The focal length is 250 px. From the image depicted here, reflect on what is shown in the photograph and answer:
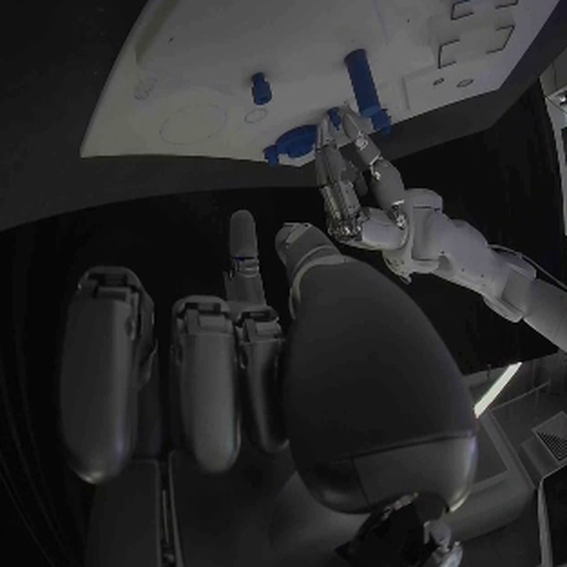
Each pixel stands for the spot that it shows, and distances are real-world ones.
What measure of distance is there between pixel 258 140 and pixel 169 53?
19.3cm

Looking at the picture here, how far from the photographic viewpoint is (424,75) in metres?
0.195

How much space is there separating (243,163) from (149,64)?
27.2 cm

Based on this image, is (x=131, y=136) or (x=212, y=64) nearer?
(x=212, y=64)

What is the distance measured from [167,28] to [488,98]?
0.511m

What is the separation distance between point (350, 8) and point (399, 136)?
0.441 meters

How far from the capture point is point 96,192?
230 millimetres

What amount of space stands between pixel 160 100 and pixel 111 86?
0.132ft

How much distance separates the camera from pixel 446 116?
1.223 feet

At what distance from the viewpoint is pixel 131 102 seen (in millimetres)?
129

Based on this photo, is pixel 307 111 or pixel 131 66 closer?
pixel 131 66

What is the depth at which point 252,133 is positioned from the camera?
0.829 feet

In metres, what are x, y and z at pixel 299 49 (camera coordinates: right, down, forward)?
(0.009, -0.117, 0.124)

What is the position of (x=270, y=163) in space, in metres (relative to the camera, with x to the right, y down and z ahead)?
(-0.018, -0.135, 0.326)

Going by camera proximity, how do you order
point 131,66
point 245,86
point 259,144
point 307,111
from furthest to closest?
point 259,144, point 307,111, point 245,86, point 131,66

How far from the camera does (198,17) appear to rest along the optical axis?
80mm

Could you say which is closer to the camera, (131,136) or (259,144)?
(131,136)

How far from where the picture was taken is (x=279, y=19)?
97 millimetres

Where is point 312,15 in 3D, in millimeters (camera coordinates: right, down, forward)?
(14, -115, 99)

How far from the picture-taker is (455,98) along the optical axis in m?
0.267

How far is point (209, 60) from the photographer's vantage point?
109 millimetres

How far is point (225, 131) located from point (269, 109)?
0.161ft

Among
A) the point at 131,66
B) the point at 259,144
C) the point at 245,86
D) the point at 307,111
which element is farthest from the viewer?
the point at 259,144
